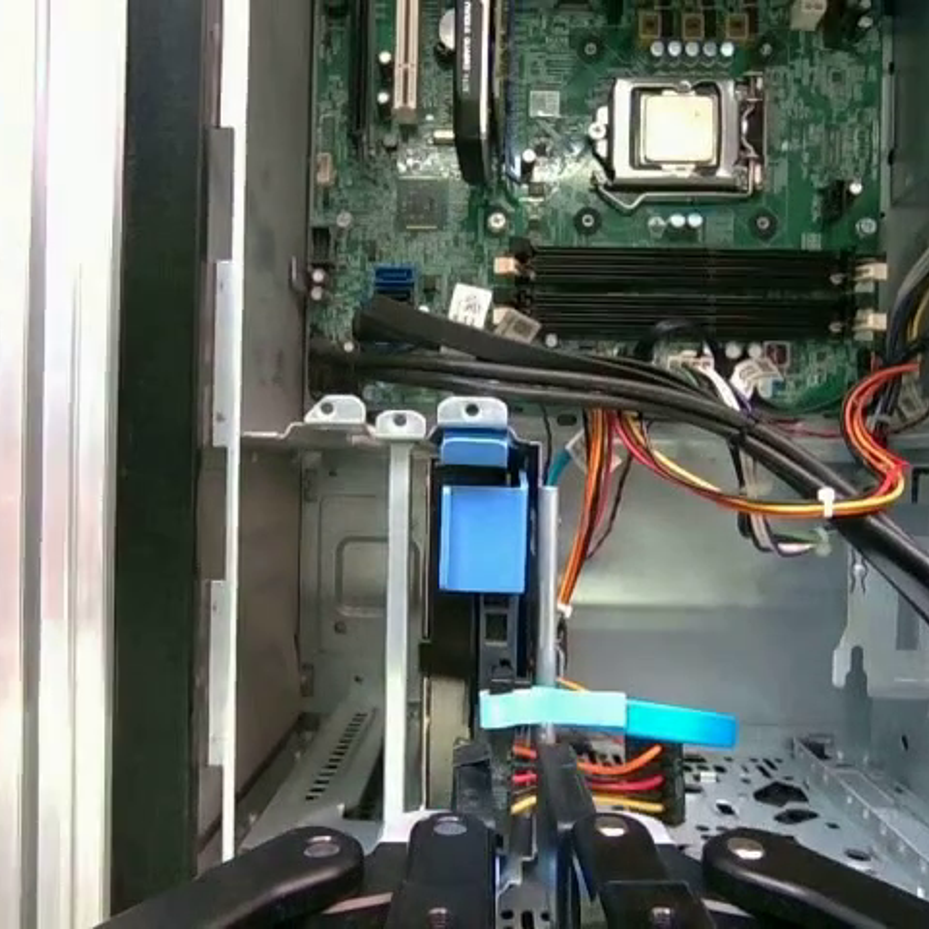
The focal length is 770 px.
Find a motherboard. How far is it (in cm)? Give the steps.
Location: (556, 173)
Opposite edges: (312, 204), (885, 204)
Apparent size = 885 - 312 = 573 px
Actual size ≈ 24.7 cm
Distance = focal length × actual size / apparent size = 770 × 24.7 / 573 = 33.2 cm
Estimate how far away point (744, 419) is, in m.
0.27
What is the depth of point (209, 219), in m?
0.18
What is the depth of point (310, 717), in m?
0.34
